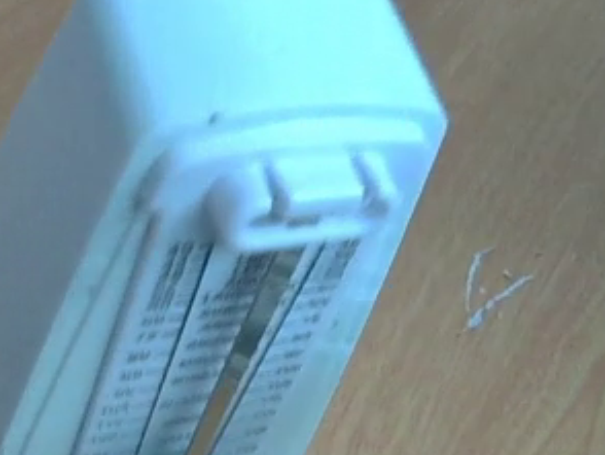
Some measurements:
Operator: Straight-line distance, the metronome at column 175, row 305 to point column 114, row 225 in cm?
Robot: 1.7 cm
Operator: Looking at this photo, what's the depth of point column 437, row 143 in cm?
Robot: 9.7 cm
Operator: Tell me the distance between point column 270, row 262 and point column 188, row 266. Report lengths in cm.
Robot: 1.0 cm
